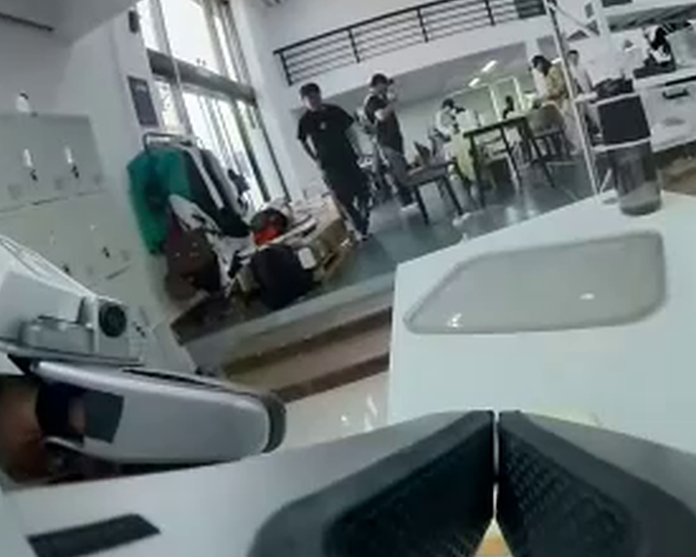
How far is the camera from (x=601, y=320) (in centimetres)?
33.9

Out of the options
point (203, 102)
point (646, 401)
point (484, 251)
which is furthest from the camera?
point (203, 102)

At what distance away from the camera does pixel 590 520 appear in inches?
2.49

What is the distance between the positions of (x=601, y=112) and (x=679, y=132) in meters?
1.637

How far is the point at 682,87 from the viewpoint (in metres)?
1.298

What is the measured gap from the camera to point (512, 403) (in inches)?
12.50

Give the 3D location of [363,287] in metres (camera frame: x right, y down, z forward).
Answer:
(0.097, 0.060, 2.635)

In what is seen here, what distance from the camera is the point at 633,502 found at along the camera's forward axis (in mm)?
55

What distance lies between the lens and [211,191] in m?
3.237

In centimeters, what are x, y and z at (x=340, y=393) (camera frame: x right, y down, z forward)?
(-5.5, 58.5, 202.7)

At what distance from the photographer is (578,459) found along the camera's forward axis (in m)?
0.073

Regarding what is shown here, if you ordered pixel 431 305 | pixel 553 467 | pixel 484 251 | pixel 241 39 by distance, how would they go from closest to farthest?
pixel 553 467, pixel 431 305, pixel 484 251, pixel 241 39

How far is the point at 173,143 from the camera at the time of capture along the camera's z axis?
10.500ft

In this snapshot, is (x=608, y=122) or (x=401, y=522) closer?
(x=401, y=522)

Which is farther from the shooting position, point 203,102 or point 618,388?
point 203,102

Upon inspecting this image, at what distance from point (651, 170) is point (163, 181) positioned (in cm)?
320.4

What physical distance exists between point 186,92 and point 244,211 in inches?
87.85

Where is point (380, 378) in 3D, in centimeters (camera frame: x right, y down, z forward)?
(15.0, 50.8, 198.4)

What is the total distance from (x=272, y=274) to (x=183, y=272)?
0.706 m

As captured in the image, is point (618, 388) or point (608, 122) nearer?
point (618, 388)

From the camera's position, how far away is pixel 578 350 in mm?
330

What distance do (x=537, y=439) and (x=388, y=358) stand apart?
1.963 m
